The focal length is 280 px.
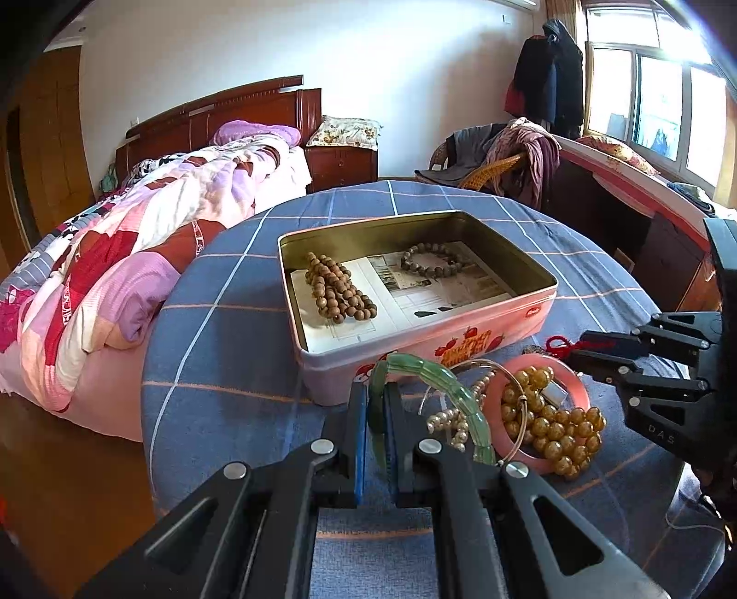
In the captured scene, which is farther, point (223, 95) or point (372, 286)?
point (223, 95)

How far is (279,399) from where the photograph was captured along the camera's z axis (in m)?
0.16

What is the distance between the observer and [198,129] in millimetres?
1596

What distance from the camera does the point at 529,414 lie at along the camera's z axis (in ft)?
0.46

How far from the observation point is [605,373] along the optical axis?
5.31 inches

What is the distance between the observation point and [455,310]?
0.756 feet

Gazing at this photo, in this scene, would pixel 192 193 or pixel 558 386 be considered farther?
pixel 192 193

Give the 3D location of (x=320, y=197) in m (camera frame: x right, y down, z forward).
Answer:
(-0.077, -0.182, 0.401)

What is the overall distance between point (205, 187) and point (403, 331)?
2.665ft

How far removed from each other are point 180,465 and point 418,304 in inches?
8.32

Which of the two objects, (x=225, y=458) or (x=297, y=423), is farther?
(x=297, y=423)

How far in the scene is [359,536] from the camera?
9.9 centimetres

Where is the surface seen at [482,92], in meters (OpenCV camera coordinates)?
(0.951, -1.928, 1.720)

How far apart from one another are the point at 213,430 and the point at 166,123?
277.3cm

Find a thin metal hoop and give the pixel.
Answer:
(521, 415)

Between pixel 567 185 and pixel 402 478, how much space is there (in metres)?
1.64

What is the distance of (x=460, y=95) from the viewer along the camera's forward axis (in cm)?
175.7

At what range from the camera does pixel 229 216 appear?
60.4 cm
